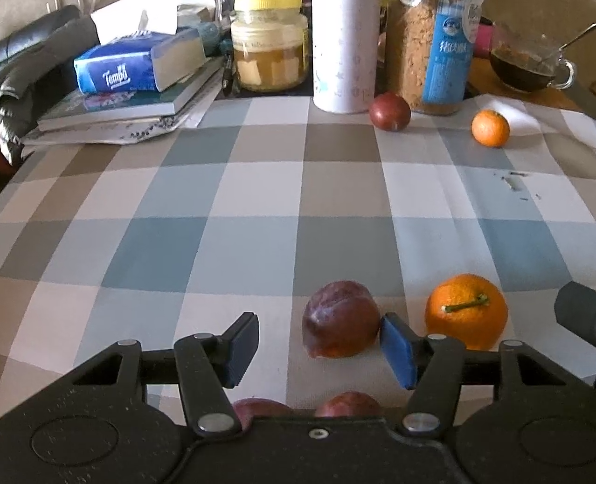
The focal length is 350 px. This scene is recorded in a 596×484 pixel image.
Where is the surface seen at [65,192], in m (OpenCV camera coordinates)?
(-0.223, -0.046, 0.277)

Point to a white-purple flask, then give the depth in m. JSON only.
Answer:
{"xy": [345, 28], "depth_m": 0.269}

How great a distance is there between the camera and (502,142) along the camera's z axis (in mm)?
280

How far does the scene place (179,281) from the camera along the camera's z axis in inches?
8.07

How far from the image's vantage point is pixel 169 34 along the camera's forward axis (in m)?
0.347

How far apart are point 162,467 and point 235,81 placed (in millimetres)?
436

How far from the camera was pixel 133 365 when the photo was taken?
0.080 metres

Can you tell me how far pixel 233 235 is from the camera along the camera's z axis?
0.228 metres

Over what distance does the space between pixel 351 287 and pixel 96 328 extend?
15.3 centimetres

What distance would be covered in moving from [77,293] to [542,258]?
1.049ft

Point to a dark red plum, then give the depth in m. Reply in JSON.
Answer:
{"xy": [341, 325], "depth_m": 0.150}

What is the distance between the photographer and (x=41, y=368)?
16.2 centimetres

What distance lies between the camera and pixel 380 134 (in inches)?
11.92

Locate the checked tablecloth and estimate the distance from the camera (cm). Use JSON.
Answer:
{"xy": [205, 215], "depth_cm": 24.3}

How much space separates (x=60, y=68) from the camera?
0.520m

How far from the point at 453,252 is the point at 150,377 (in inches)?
7.40

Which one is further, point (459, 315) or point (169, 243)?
point (169, 243)

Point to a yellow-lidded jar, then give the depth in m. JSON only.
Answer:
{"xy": [269, 47], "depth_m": 0.330}

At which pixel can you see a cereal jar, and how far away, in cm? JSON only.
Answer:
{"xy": [439, 28], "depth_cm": 25.4}

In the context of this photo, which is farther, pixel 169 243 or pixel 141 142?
pixel 141 142

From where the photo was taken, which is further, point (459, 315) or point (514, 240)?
point (514, 240)

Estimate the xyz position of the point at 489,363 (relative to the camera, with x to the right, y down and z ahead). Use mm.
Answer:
(55, 36, 86)

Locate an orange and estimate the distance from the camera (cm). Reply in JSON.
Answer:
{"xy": [467, 311], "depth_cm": 14.4}
